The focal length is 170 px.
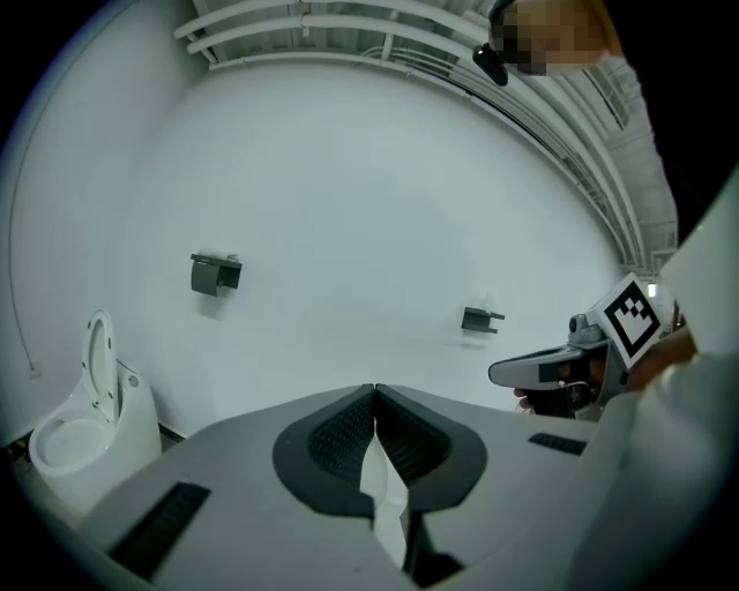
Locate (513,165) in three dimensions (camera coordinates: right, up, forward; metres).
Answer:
(0.914, 0.852, 0.778)

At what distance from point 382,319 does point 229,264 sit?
1.974ft

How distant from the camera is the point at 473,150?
0.727 meters

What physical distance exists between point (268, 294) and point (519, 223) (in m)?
1.314

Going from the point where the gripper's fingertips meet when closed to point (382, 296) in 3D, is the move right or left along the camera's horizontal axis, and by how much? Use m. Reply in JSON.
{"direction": "right", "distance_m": 0.036}

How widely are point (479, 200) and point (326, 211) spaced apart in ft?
2.447

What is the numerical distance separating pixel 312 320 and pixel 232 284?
0.346 metres

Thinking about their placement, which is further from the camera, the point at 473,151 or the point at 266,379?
the point at 473,151

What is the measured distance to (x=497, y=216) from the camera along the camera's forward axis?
754 millimetres

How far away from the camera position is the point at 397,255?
26.59 inches

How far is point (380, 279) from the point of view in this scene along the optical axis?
668 mm

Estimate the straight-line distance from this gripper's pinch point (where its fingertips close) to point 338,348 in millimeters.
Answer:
575

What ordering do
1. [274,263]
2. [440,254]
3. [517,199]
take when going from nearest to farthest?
[274,263]
[440,254]
[517,199]

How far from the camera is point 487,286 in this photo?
2.466 feet

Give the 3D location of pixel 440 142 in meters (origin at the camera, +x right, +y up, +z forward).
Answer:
(0.356, 0.802, 0.693)

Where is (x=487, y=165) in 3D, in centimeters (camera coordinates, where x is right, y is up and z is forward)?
(66.0, 75.0, 74.2)

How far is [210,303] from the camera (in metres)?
0.562

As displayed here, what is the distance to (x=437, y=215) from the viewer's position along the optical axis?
2.288ft

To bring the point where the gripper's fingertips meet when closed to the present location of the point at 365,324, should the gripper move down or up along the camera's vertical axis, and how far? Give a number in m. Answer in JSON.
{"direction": "down", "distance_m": 0.052}

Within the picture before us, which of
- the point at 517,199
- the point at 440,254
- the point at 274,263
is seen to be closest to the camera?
the point at 274,263

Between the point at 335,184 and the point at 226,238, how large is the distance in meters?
0.490

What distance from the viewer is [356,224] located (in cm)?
64.5

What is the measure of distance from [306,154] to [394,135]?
0.422 meters

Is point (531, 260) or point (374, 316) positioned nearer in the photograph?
point (374, 316)

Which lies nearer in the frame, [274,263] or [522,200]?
[274,263]

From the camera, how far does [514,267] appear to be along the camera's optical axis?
781 millimetres

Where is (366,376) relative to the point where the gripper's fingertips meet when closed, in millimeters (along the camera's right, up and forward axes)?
(-27, -269, 562)
